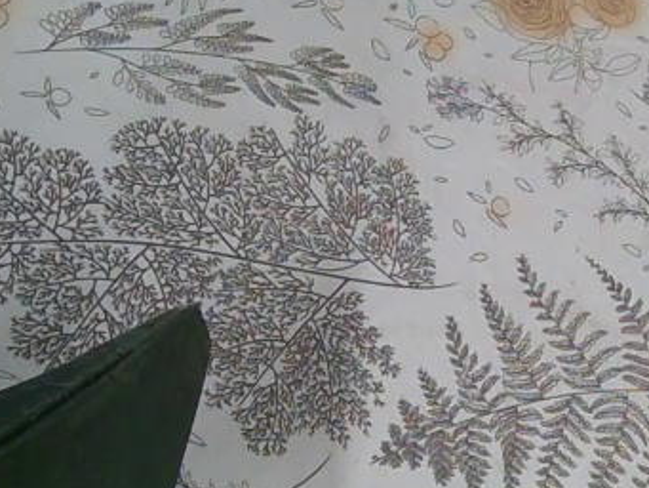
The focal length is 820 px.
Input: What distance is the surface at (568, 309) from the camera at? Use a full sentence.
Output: The camera sees the surface at (568, 309) at a depth of 11.4 inches.
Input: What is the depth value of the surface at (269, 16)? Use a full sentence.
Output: From where the picture was taken, the surface at (269, 16) is about 11.1 inches away.
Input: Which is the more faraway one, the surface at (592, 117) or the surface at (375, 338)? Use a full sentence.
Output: Between the surface at (592, 117) and the surface at (375, 338), the more distant from the lens is the surface at (592, 117).
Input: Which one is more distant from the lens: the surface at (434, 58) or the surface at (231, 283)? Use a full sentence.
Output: Of the surface at (434, 58) and the surface at (231, 283), the one sitting further away is the surface at (434, 58).
